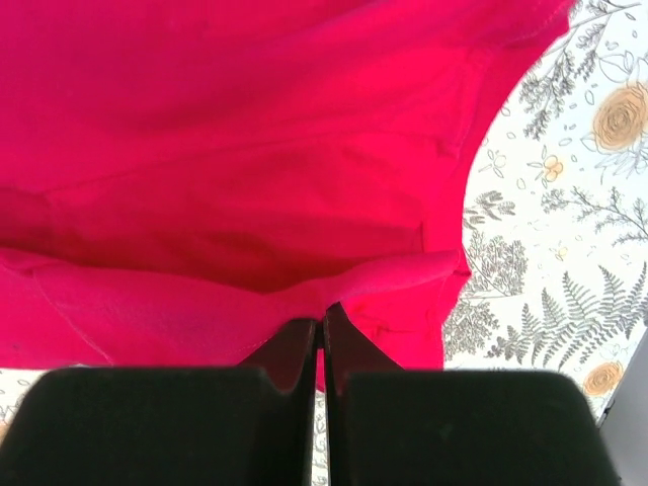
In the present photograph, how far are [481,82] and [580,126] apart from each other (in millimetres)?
84

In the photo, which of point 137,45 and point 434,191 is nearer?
point 137,45

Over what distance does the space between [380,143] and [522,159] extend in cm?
9.9

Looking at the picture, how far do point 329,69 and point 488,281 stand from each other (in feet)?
0.595

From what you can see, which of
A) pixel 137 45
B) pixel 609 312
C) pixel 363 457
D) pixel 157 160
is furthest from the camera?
pixel 609 312

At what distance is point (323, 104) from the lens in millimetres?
202

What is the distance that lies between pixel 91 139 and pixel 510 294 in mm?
282

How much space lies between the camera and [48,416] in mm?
31

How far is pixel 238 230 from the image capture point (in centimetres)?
21.9

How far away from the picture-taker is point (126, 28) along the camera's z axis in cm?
17.4

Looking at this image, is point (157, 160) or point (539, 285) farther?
point (539, 285)

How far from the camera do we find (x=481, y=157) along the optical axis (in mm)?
239

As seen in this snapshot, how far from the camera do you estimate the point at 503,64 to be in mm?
207

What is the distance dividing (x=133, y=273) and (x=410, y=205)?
0.156 m

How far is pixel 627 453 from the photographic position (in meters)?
0.413

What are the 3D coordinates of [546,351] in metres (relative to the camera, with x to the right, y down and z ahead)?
(0.183, 0.086, 0.325)

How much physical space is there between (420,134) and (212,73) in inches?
4.35

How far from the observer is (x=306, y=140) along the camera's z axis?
0.679ft

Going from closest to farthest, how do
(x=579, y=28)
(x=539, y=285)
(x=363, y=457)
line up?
(x=363, y=457) → (x=579, y=28) → (x=539, y=285)

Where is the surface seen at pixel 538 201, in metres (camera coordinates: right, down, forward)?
(0.142, -0.030, 0.262)

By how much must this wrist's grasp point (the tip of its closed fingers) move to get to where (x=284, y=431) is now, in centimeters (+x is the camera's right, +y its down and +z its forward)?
(-0.4, 0.5, -9.8)

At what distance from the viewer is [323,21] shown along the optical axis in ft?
0.606

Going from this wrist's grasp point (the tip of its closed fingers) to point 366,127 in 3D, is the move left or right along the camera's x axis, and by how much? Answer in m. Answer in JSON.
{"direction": "right", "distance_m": 0.023}

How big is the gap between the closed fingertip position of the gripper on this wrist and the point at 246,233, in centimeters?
8.7

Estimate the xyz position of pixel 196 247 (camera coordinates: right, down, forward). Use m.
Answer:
(-0.070, 0.000, 0.218)

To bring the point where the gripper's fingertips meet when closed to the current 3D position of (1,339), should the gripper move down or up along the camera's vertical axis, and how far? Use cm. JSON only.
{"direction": "down", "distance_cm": 2.9}

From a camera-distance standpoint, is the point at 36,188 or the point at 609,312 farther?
the point at 609,312
